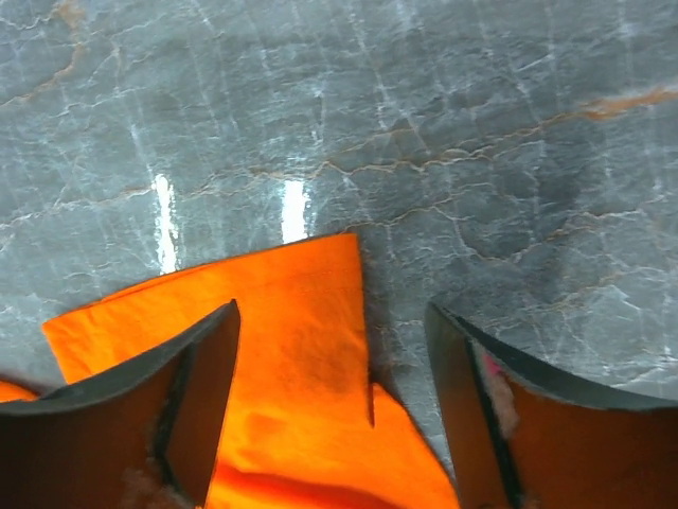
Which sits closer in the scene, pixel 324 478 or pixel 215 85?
pixel 215 85

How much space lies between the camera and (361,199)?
0.485ft

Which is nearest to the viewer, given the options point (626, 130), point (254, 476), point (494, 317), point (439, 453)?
point (626, 130)

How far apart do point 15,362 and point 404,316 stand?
0.217 m

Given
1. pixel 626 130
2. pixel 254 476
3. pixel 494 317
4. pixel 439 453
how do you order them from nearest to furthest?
pixel 626 130
pixel 494 317
pixel 439 453
pixel 254 476

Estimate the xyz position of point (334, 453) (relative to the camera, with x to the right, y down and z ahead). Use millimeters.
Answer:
(-1, 87, 181)

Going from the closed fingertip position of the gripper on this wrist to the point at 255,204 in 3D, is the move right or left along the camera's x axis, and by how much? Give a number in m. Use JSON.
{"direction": "left", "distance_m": 0.029}

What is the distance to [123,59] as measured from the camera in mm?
157

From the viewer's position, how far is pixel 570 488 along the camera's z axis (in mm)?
61

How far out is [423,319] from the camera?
154 millimetres

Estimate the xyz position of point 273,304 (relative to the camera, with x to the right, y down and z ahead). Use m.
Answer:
(-0.026, 0.020, 0.169)

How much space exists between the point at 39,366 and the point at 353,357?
7.00 inches

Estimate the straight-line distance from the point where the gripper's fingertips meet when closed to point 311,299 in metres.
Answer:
0.017

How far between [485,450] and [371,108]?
0.106 m

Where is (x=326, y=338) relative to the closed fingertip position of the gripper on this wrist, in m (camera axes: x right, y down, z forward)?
(-0.002, 0.012, 0.016)

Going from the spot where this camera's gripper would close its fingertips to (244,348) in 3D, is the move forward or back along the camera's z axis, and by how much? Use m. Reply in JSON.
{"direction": "forward", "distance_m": 0.029}

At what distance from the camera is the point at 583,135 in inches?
4.87

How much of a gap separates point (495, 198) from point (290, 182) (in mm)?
72

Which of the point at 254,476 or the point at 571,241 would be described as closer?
the point at 571,241

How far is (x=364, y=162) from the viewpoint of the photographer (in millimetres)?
144

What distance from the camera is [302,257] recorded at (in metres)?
0.160

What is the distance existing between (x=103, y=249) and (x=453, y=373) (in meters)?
0.160

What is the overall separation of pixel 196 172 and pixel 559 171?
0.129 m

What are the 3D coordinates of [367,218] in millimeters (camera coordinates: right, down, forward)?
(11, -13, 149)

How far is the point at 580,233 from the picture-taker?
0.132m

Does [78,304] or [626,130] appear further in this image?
[78,304]

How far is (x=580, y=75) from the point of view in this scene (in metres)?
0.120
